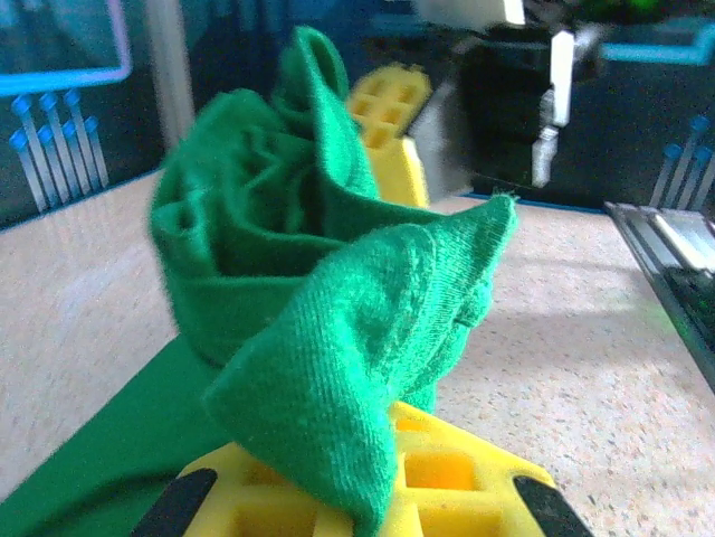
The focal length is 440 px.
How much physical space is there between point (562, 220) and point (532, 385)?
1.159 feet

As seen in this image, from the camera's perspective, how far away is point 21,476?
23.2 centimetres

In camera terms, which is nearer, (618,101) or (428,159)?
(428,159)

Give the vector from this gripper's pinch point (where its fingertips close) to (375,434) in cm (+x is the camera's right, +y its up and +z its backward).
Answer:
(0.1, 1.3, 3.7)

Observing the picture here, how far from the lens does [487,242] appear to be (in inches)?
2.87

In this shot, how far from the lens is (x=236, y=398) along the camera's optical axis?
0.057 meters

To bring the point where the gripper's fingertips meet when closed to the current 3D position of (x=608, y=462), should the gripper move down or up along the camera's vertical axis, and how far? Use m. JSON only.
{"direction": "down", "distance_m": 0.080}

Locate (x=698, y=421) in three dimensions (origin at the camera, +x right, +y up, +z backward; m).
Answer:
(0.225, -0.101, -0.283)

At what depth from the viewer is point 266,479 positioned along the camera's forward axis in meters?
0.064

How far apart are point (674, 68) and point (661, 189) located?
0.532ft

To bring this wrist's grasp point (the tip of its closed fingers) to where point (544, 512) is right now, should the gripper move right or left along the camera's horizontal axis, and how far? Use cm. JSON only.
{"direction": "right", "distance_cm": 2.3}

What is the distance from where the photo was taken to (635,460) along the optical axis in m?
0.255

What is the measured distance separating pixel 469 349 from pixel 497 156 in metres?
0.178

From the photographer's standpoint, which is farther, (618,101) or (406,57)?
(618,101)

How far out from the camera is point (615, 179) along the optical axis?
0.636 meters

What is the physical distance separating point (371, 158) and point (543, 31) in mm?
86

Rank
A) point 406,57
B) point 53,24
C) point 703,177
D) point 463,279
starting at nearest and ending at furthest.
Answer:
1. point 463,279
2. point 406,57
3. point 53,24
4. point 703,177

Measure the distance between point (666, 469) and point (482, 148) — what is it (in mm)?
215

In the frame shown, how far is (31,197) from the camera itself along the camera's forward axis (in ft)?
1.833

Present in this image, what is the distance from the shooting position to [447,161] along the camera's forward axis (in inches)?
7.51

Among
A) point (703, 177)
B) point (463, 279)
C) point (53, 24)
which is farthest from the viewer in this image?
point (703, 177)

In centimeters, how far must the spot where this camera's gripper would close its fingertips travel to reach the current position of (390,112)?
13.4

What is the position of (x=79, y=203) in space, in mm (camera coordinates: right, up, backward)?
(-376, 88, -584)

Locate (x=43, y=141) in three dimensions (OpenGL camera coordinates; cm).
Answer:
(-41.1, 16.5, -56.3)

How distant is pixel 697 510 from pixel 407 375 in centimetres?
25.7

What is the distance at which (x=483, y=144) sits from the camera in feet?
0.688

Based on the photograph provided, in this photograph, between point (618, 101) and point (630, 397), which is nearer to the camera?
point (630, 397)
